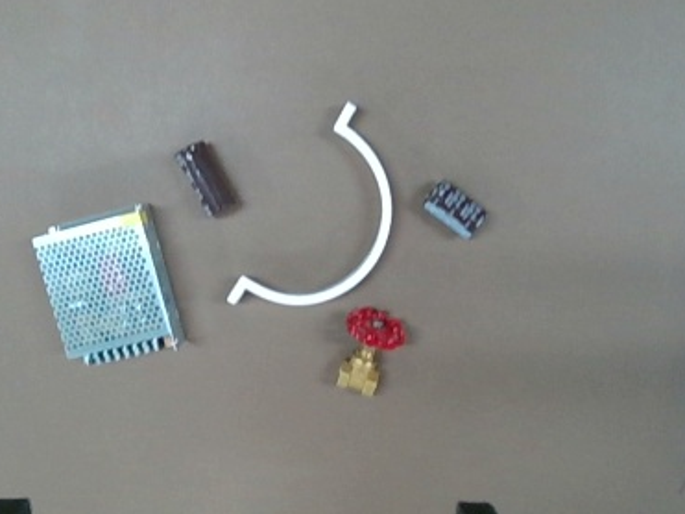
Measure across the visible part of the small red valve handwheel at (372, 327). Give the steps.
Actual size ≈ 5.3 cm
Edges: (345, 320), (406, 337)
Size in the image = √((406 - 345)² + (337 - 320)²) = 63 px
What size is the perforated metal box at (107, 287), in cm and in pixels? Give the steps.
Actual size ≈ 12.4 cm
Edges: (89, 219), (126, 357)
Size in the image = √((126 - 89)² + (357 - 219)²) = 143 px
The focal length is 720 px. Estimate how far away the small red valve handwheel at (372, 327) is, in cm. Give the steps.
Depth = focal length × actual size / size in the image = 720 × 5.3 / 63 = 60.6 cm
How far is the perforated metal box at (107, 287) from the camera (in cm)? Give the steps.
Depth = focal length × actual size / size in the image = 720 × 12.4 / 143 = 62.4 cm
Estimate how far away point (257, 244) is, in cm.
63.7
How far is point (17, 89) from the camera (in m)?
0.64
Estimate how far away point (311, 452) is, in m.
0.66
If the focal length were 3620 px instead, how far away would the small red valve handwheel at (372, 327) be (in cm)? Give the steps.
Depth = focal length × actual size / size in the image = 3620 × 5.3 / 63 = 304.5 cm
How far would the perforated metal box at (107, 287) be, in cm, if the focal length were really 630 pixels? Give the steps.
Depth = focal length × actual size / size in the image = 630 × 12.4 / 143 = 54.6 cm
